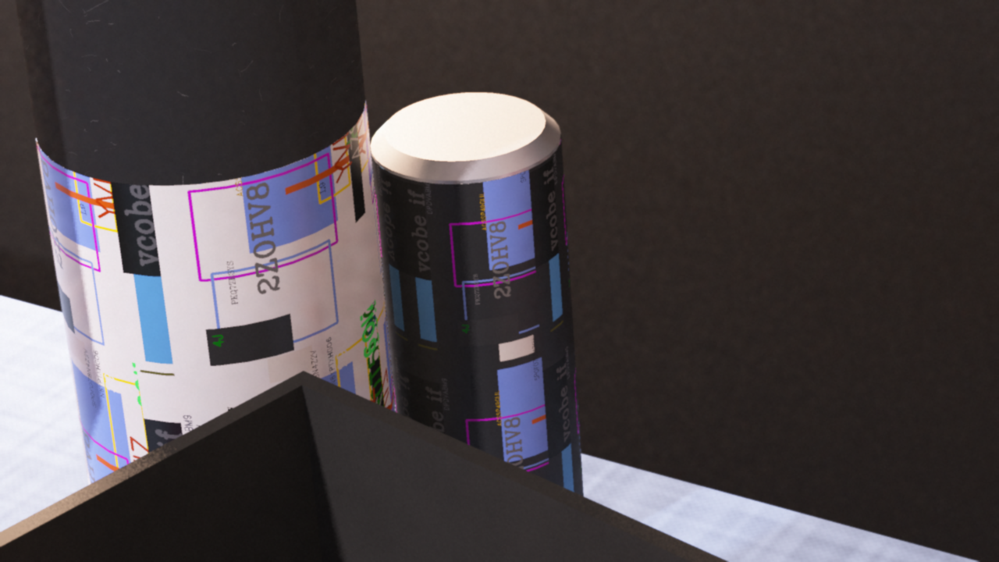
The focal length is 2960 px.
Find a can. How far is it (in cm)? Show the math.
Pixel: (481, 278)
Opposite edges: (385, 303), (570, 291)
Apparent size = sqrt((570 - 385)^2 + (303 - 291)^2) = 185 px
Physical size: about 5.2 cm
Depth = focal length * physical size / apparent size = 2960 * 5.2 / 185 = 83.2 cm
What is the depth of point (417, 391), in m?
0.839
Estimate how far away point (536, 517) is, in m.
0.679
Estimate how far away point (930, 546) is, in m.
1.089
